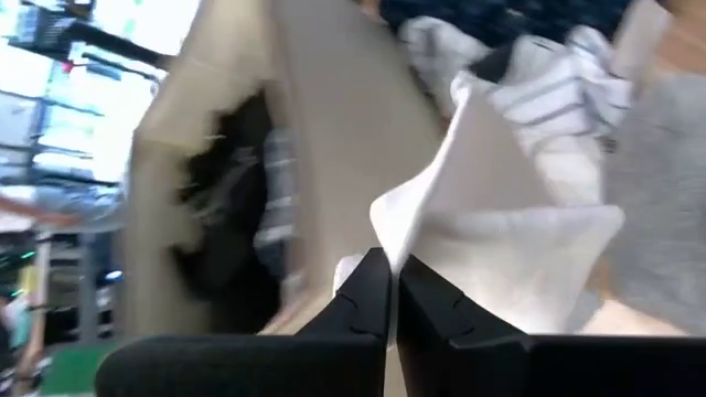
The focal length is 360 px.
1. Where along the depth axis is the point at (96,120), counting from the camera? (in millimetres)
3182 mm
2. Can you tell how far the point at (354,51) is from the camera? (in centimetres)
29.1 cm
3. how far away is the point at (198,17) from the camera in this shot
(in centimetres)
31.7 cm
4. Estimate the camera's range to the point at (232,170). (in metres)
0.323 m
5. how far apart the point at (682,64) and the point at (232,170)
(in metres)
0.343 m
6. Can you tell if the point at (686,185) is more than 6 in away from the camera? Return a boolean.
true
